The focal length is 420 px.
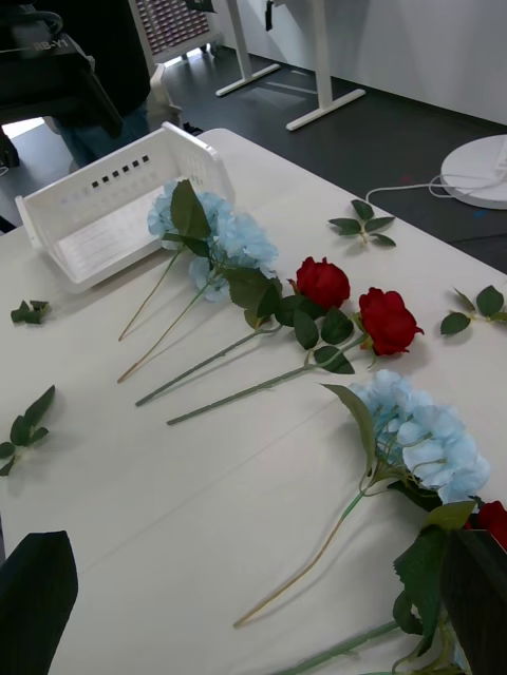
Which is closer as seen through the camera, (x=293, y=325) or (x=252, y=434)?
(x=252, y=434)

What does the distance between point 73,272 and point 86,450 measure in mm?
406

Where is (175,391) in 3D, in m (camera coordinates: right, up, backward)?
(-0.100, -0.073, -0.577)

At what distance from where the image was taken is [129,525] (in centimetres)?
46.9

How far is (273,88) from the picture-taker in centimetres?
325.0

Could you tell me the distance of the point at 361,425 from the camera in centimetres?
42.4

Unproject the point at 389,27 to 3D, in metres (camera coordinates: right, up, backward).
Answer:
(0.804, 1.778, -2.340)

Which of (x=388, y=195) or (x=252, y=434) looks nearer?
(x=252, y=434)

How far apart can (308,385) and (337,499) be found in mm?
148

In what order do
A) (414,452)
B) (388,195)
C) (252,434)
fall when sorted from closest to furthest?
(414,452) → (252,434) → (388,195)

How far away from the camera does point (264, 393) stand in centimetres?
53.9

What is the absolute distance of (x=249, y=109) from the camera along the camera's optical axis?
3.11 meters

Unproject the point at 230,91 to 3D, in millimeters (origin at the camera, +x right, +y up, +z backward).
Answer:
(-145, 2070, -3434)

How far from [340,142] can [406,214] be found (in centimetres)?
83.2

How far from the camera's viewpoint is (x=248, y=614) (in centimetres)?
38.5

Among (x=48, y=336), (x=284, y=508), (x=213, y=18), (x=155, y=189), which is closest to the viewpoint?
(x=284, y=508)

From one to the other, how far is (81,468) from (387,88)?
9.607 ft

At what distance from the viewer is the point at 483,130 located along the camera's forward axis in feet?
7.03

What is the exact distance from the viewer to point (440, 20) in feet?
6.76

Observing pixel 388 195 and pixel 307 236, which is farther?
pixel 388 195

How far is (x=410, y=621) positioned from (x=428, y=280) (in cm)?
43.1

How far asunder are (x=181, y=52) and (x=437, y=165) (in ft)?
10.91

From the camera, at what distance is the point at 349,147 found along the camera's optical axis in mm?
2381
